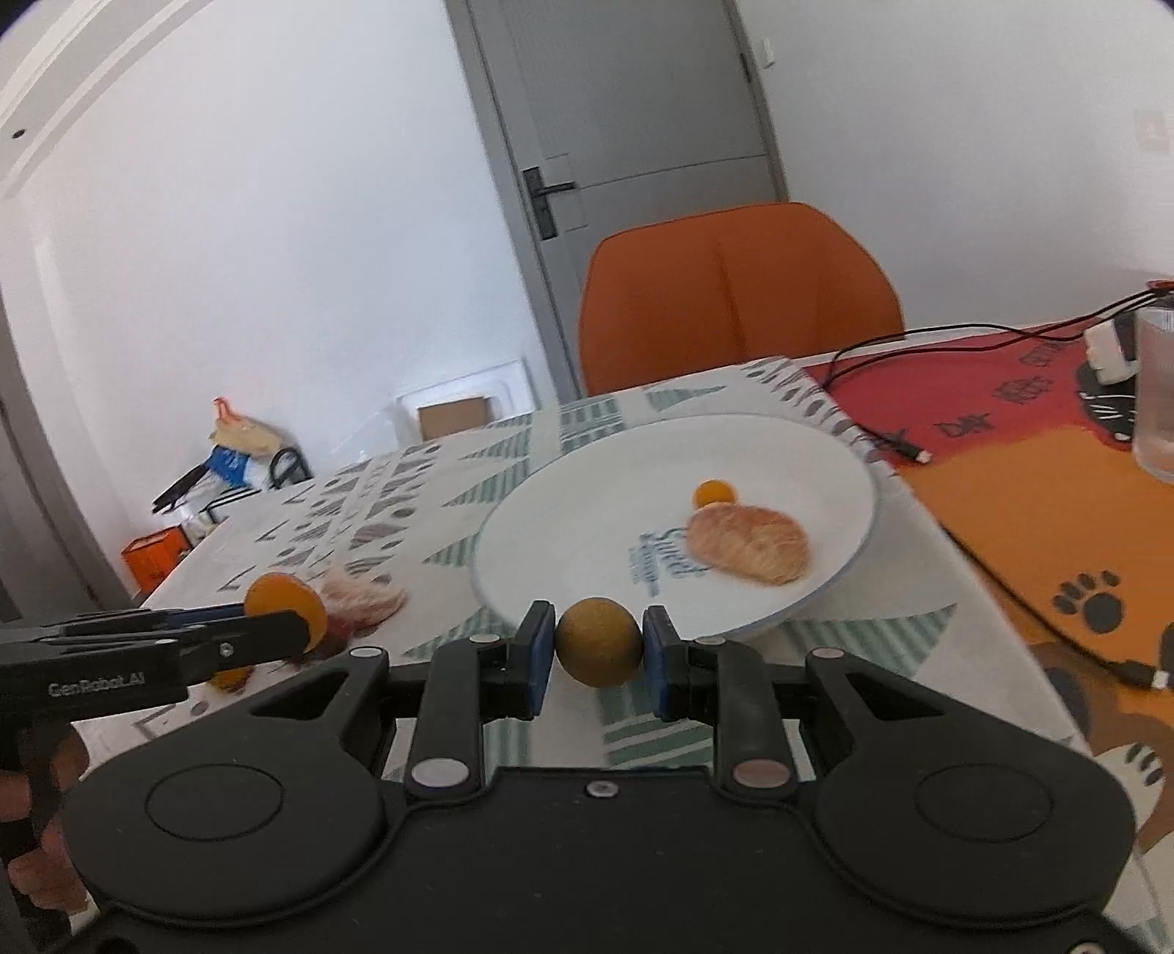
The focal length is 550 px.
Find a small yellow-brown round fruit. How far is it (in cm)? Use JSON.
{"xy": [596, 637], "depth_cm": 12.1}
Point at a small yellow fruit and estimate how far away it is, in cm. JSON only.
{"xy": [715, 492], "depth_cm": 29.9}
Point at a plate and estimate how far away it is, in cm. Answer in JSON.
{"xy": [593, 525], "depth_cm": 32.6}
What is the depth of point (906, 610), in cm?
20.9
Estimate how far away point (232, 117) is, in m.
1.274
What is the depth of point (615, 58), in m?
1.303
